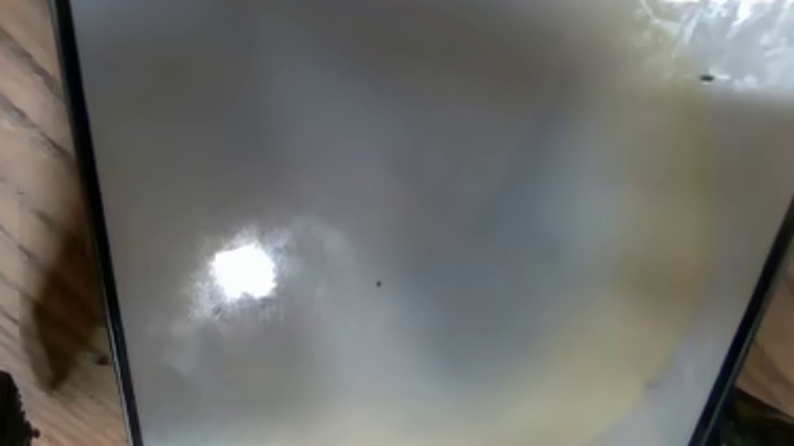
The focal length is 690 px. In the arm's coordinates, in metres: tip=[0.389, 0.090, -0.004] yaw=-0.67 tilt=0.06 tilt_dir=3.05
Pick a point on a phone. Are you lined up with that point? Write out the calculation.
Phone: pixel (471, 20)
Where the gripper would land: (352, 402)
Error right in the image ≈ 0.011 m
Error up in the image ≈ 0.055 m
Image right, in the arm's axes = (cos(yaw), sin(yaw)) = (cos(-0.67), sin(-0.67)) = (0.784, -0.621)
Image up, in the arm's axes = (-sin(yaw), cos(yaw)) = (0.621, 0.784)
Move = error right * image right + error up * image up = 0.011 * (0.784, -0.621) + 0.055 * (0.621, 0.784) = (0.043, 0.036) m
New position = tip + move = (0.389, 0.090) + (0.043, 0.036) = (0.432, 0.126) m
Distance to move = sqrt(0.043^2 + 0.036^2) = 0.056 m
Lined up (within 0.02 m)? 0.056 >= 0.02, so no
